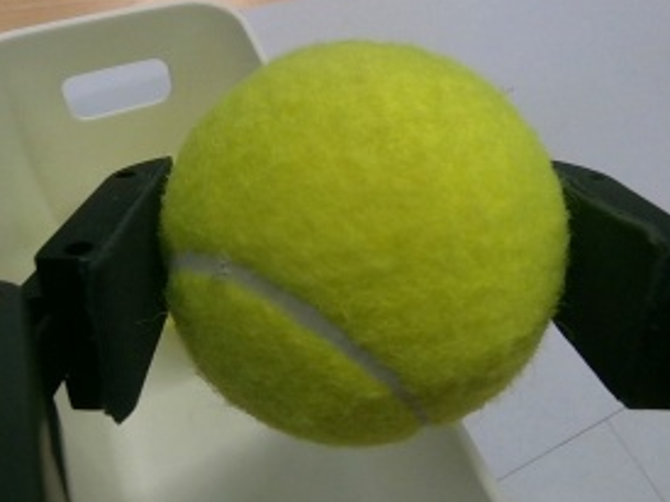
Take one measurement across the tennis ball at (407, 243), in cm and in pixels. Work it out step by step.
Actual size ~ 6.7 cm
Endpoints: (164, 243), (566, 243)
Size in the image = 566 - 164 = 402 px
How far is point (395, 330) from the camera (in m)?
0.074
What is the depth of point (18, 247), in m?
0.167
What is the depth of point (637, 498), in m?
0.205
